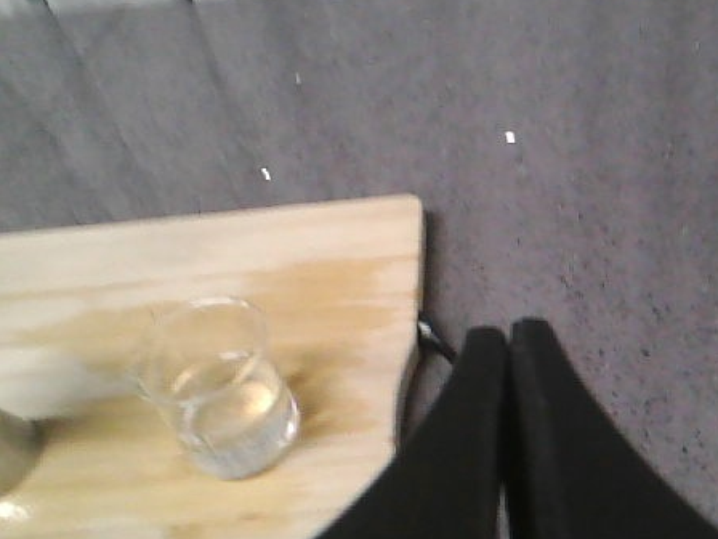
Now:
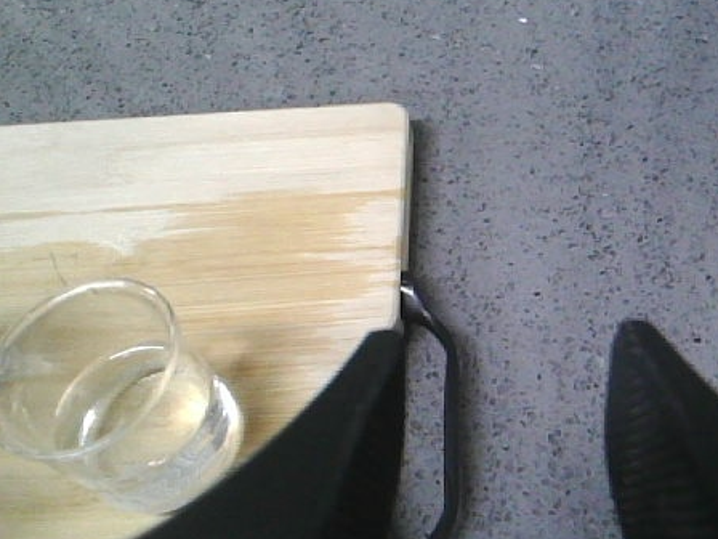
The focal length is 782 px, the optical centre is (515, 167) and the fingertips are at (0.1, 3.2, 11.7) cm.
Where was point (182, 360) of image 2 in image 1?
[262, 362]
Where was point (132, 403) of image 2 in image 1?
[226, 382]
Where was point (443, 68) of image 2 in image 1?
[449, 173]
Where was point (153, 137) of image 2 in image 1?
[226, 227]
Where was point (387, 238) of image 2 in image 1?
[407, 287]
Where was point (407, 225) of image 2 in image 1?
[422, 281]
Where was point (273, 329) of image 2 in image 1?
[321, 353]
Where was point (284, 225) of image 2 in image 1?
[327, 282]
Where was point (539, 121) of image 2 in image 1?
[524, 206]
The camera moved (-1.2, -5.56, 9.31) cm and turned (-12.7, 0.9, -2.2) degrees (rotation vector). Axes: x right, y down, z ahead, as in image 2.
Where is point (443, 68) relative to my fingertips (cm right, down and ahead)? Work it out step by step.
Same point in image 1: (449, 173)
Lens distortion: small
Without the rotation = (449, 173) rotated by (12.7, -0.9, 2.2) degrees = (438, -6)
Shift in y = -6 - 68 = -74 px
Pixels from centre = -6 - 167 = -173 px
Depth = (focal length * move down - pixels from centre * move ahead) / shift = (782 * (-5.56) - (-173) * 9.31) / (-74) = (-4347.92 - (-1610.63)) / (-74) = -2737.29 / (-74) = 37.0 cm
Right of the camera = (x - centre x) * depth / focal length = (443 - 515) * 37.0 / 782 = -3.4 cm
Down from the camera = (y - centre y) * depth / focal length = (68 - 167) * 37.0 / 782 = -4.7 cm
From the fingertips = (right, down, depth) - fingertips = (-3.4, -4.7, 37.0) - (0.1, 3.2, 11.7) = (-3.5, -7.9, 25.3) cm
Would the fingertips close on that exact spot? no
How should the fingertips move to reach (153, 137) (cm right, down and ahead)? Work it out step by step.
Same point in image 1: (226, 227)
Lens distortion: small
Without the rotation = (226, 227) rotated by (12.7, -0.9, 2.2) degrees = (210, 41)
Shift in y = 41 - 137 = -96 px
Pixels from centre = 41 - 167 = -126 px
Depth = (focal length * move down - pixels from centre * move ahead) / shift = (782 * (-5.56) - (-126) * 9.31) / (-96) = (-4347.92 - (-1173.06)) / (-96) = -3174.86 / (-96) = 33.1 cm
Right of the camera = (x - centre x) * depth / focal length = (153 - 515) * 33.1 / 782 = -15.3 cm
Down from the camera = (y - centre y) * depth / focal length = (137 - 167) * 33.1 / 782 = -1.3 cm
From the fingertips = (right, down, depth) - fingertips = (-15.3, -1.3, 33.1) - (0.1, 3.2, 11.7) = (-15.4, -4.5, 21.4) cm
Would the fingertips close on that exact spot? no
